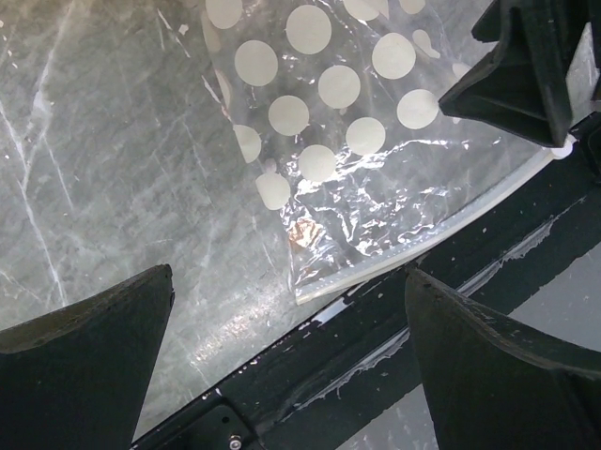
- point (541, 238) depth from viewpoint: 15.3 inches.
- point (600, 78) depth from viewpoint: 7.5 inches.
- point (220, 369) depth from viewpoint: 13.8 inches.
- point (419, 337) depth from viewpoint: 5.1 inches.
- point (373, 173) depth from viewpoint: 14.0 inches.
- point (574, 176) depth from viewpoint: 15.4 inches.
